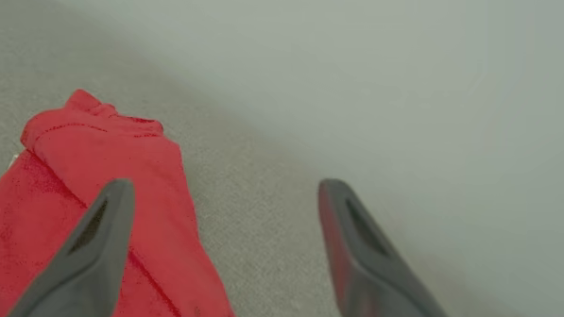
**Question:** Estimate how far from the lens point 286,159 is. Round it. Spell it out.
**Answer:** Forty-six centimetres

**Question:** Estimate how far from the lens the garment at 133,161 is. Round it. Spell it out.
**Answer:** Thirty centimetres

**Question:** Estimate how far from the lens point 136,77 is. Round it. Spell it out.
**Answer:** Forty-eight centimetres

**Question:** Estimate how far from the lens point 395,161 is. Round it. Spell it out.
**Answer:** Fifty-nine centimetres

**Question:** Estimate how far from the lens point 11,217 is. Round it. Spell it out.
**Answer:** Twenty-five centimetres

